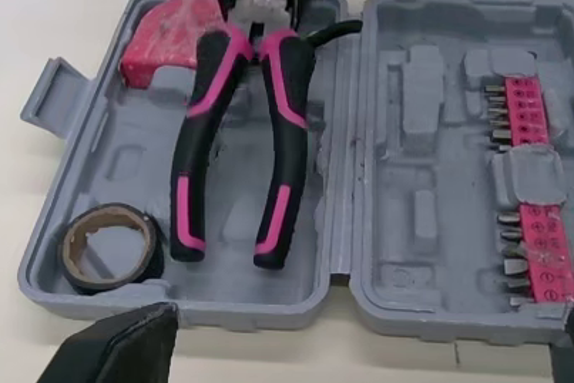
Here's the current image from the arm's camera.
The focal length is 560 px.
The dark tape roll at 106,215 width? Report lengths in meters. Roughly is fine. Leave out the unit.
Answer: 0.04
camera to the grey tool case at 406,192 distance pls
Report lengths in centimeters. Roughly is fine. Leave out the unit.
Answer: 24
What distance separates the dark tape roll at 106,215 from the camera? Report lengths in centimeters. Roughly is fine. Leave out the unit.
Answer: 23
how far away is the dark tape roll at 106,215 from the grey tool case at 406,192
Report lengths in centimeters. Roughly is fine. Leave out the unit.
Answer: 13
